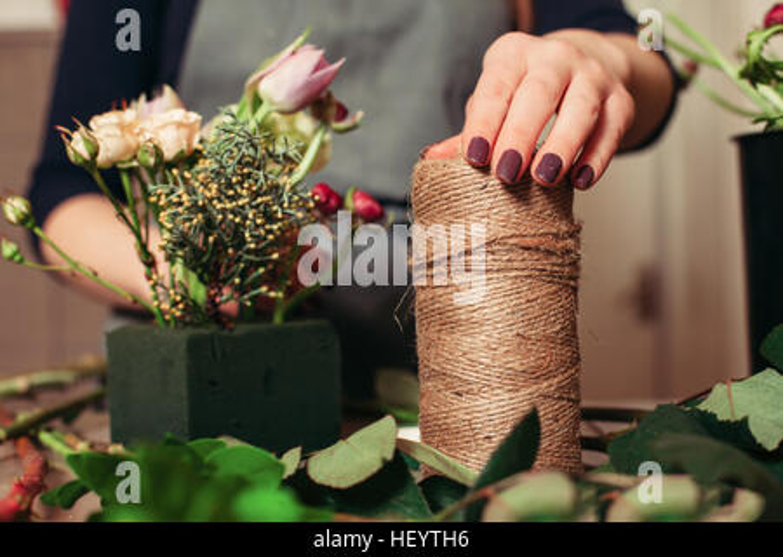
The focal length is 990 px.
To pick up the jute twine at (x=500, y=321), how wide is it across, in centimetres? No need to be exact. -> Roughly 9 centimetres.
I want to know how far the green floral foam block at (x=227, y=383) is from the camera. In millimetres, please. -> Its depth is about 625 millimetres.
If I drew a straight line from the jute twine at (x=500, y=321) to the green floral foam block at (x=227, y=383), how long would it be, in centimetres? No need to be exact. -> Close to 18 centimetres.
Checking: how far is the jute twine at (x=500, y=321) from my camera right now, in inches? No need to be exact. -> Around 22 inches.
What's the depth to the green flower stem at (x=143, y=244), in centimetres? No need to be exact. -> The depth is 61 centimetres.
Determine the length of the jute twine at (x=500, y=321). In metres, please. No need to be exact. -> around 0.17 metres
